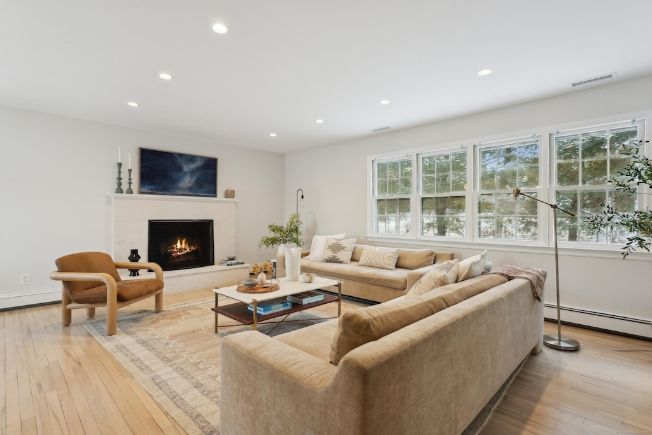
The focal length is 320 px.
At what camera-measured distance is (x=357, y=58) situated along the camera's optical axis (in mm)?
2762

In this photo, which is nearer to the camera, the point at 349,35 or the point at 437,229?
the point at 349,35

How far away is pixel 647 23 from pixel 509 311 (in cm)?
224

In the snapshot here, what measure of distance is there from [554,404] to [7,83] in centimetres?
549

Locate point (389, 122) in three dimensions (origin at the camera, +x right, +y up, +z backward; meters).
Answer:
(0.92, 1.37, -4.64)

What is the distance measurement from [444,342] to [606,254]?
3.07 m

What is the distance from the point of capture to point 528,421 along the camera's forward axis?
1.87m

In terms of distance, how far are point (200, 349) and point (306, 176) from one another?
425 centimetres

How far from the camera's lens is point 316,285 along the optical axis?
136 inches

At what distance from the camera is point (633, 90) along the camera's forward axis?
3201mm

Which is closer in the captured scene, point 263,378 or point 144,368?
point 263,378

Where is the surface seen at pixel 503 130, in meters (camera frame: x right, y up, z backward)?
(2.21, 1.08, -4.01)

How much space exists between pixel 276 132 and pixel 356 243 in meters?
2.25

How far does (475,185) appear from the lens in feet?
14.1

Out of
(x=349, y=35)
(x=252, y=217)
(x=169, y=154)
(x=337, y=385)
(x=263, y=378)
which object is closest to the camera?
(x=337, y=385)

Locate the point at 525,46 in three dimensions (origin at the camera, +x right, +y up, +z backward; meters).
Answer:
(1.59, 1.36, -2.56)

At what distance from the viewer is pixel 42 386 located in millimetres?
2227

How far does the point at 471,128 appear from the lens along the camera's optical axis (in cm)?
429

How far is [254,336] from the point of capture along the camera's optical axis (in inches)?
62.6

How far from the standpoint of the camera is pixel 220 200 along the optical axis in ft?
19.2

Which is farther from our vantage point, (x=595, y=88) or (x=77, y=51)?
(x=595, y=88)

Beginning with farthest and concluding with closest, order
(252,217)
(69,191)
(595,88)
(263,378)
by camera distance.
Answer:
1. (252,217)
2. (69,191)
3. (595,88)
4. (263,378)

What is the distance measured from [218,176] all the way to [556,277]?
17.2 ft
